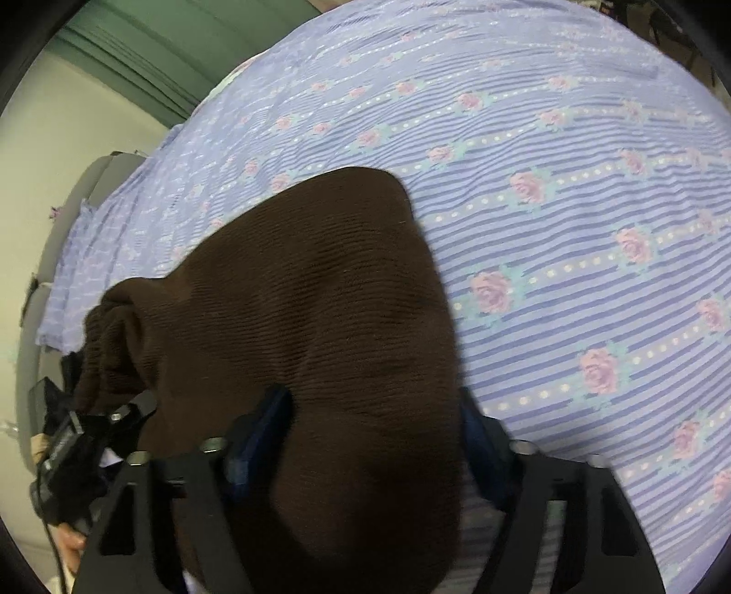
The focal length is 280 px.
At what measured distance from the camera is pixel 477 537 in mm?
91

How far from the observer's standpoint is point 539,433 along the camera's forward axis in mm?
95

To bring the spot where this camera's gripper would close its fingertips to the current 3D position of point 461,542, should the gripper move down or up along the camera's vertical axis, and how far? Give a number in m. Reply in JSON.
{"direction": "down", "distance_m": 0.068}

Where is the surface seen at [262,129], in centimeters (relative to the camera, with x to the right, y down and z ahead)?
(-13.4, -22.6, 27.5)

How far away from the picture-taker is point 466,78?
0.17 metres

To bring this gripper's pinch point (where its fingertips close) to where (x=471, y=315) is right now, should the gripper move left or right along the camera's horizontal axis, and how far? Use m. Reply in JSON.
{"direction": "right", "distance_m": 0.044}

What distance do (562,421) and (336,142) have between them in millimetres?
241

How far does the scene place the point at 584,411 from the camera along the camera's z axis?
0.09 m

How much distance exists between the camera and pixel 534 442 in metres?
0.10

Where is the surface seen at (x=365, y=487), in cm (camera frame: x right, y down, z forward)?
(-0.2, 7.1, 10.0)

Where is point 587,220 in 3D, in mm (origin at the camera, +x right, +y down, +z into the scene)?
(109, -47, 106)

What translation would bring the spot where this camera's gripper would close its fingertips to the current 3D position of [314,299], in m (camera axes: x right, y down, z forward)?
(-0.028, -0.043, 0.001)

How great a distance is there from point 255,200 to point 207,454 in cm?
22.0

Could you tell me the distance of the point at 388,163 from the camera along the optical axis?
0.552 feet

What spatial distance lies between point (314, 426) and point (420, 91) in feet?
0.83

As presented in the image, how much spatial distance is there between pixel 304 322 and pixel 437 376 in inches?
2.53

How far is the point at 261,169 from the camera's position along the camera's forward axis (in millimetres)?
239

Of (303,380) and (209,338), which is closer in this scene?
(303,380)

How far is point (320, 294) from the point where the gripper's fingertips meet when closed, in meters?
0.05

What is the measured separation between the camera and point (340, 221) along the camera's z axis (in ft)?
0.45

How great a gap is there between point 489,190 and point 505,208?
0.58 inches

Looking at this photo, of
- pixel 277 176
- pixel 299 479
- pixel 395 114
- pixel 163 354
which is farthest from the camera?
pixel 277 176

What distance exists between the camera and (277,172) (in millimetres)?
224

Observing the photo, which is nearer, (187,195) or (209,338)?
(209,338)

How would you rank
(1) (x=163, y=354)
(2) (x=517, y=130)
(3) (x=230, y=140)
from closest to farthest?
(2) (x=517, y=130)
(1) (x=163, y=354)
(3) (x=230, y=140)

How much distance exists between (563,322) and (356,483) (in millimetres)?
111
